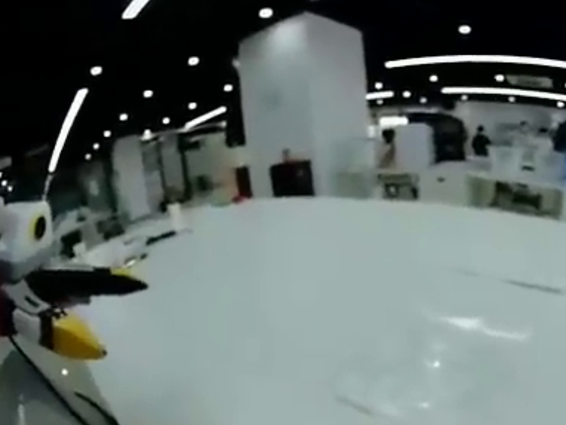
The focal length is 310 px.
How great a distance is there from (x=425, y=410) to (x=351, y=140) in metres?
3.06

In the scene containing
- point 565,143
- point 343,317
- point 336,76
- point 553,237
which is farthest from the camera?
point 565,143

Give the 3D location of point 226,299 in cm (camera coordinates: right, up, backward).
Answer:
(-11.3, -16.2, -58.6)

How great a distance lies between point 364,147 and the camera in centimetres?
276.5

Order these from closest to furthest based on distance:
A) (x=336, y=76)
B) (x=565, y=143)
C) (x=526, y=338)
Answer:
1. (x=526, y=338)
2. (x=336, y=76)
3. (x=565, y=143)

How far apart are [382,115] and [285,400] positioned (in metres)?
5.70

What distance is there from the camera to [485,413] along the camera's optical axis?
0.21 m

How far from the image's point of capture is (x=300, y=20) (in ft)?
8.51

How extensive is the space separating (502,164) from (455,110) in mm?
3484

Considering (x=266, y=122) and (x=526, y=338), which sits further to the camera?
(x=266, y=122)

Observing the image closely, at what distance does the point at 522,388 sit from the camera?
0.723ft

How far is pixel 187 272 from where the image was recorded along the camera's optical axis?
0.79 m

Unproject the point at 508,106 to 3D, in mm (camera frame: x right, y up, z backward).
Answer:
(3755, 2182, -4330)

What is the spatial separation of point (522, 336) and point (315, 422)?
0.30 metres

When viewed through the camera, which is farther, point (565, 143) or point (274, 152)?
point (565, 143)

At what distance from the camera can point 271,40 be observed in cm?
277.1

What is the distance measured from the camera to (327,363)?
0.35m

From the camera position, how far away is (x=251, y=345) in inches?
16.44

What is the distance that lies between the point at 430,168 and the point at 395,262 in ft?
6.78

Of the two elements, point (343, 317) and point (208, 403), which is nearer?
point (208, 403)

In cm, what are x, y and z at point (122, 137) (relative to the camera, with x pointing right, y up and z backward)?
(-270.1, 137.0, -467.4)

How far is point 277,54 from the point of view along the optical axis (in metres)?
2.77

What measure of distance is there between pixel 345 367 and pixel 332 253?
0.42 m
